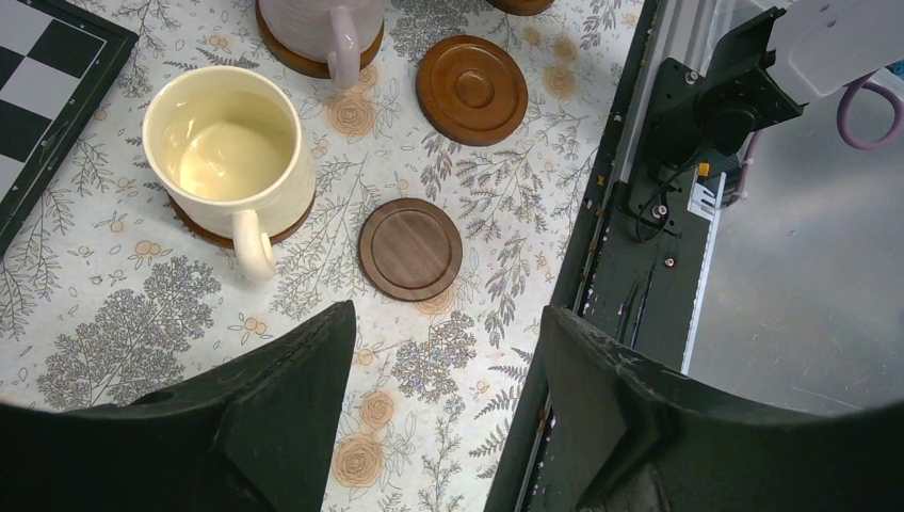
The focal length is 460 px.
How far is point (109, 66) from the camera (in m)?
0.336
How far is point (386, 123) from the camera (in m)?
0.413
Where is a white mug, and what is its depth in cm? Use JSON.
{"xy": [221, 130], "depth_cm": 34.7}
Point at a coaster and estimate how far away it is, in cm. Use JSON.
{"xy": [472, 85], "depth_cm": 43.8}
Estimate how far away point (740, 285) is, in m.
0.497
